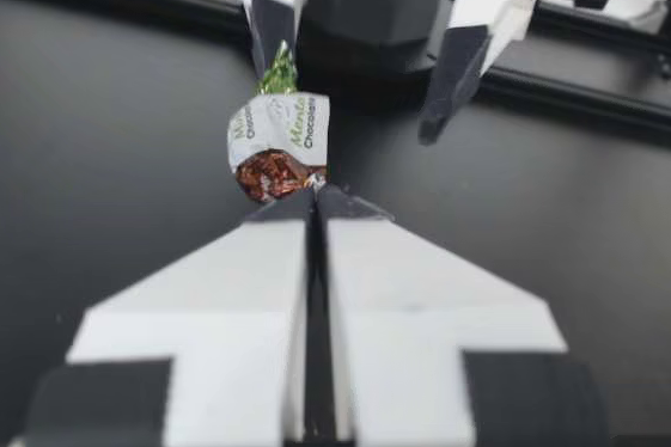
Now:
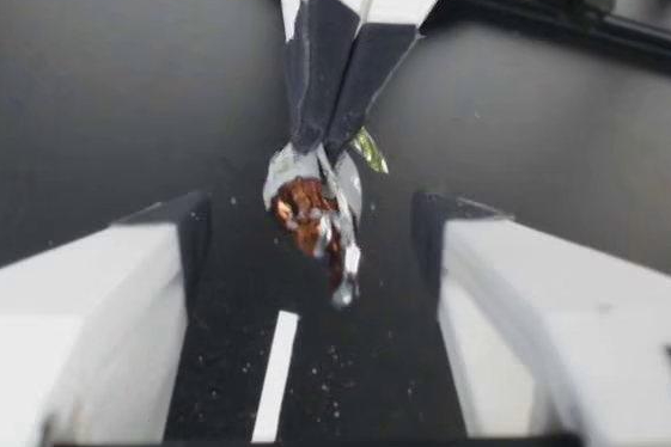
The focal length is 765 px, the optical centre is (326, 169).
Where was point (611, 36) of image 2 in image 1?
[598, 110]
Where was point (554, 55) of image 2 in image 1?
[543, 130]
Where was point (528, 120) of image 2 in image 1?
[520, 193]
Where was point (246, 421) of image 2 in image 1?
out of view
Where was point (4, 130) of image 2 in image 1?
[12, 217]
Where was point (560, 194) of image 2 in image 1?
[555, 263]
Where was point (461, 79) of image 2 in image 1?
[453, 156]
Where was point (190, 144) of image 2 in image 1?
[192, 225]
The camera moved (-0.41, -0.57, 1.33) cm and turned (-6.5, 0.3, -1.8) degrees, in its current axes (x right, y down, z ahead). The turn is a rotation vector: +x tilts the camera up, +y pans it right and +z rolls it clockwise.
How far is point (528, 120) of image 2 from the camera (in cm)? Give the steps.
In image 1: (520, 193)
Lens distortion: small
With the camera's turn undone = (520, 193) rotated by (6.5, -0.3, 1.8) degrees = (517, 112)
Parallax in x = 517 - 528 = -11 px
Pixels from centre = 517 - 326 = 191 px
Depth = (focal length * move right - pixels from centre * move ahead) / parallax = (765 * (-0.41) - 191 * 1.33) / (-11) = (-313.65 - 254.03) / (-11) = -567.68 / (-11) = 51.6 cm
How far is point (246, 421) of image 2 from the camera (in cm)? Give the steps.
In image 1: out of view, so can't triangulate
Depth by eye: about 31.7 cm
